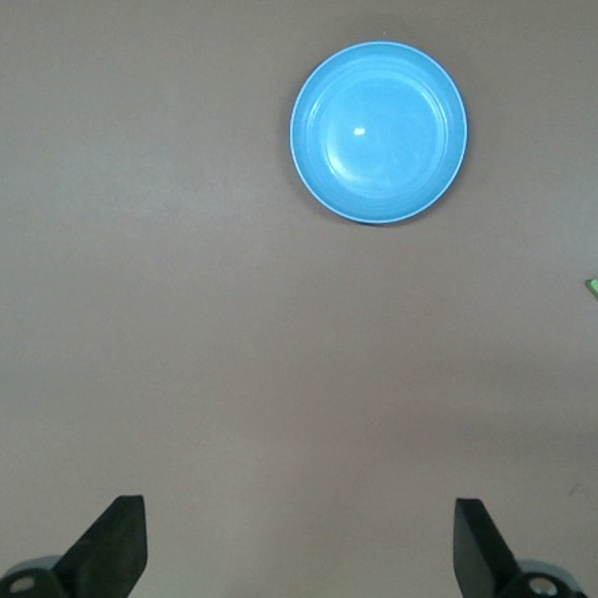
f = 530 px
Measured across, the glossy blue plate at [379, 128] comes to 8in.
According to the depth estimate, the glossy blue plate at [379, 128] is 24in from the camera.
